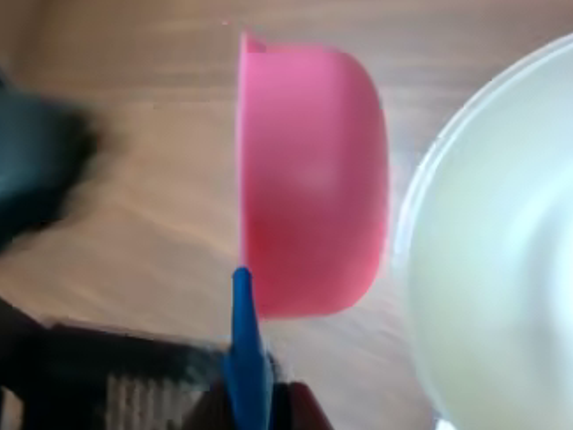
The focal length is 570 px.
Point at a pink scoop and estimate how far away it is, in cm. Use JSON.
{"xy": [311, 133], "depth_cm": 11.5}
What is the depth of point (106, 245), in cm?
52.8
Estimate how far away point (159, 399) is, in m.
0.150
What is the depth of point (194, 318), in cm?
43.1
